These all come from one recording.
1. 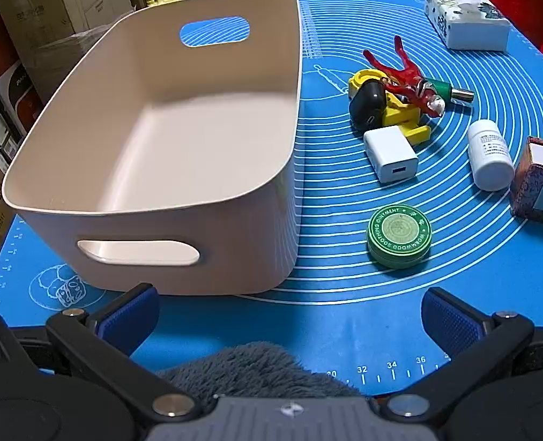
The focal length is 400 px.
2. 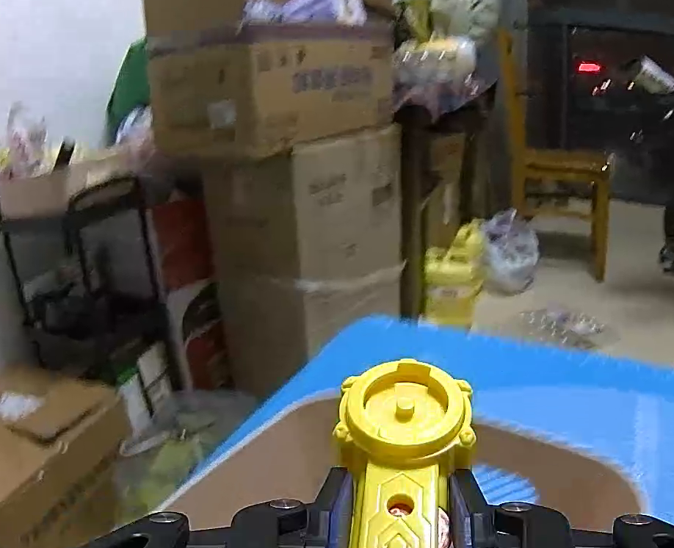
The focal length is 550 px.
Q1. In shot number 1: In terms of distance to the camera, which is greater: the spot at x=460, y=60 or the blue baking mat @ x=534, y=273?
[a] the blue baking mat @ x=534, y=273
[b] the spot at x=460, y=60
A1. b

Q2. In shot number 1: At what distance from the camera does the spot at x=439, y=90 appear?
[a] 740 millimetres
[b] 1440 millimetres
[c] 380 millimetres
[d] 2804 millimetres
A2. c

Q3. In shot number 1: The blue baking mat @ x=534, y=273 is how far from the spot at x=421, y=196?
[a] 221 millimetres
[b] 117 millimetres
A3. b

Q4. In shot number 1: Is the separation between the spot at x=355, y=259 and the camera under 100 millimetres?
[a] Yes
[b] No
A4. b

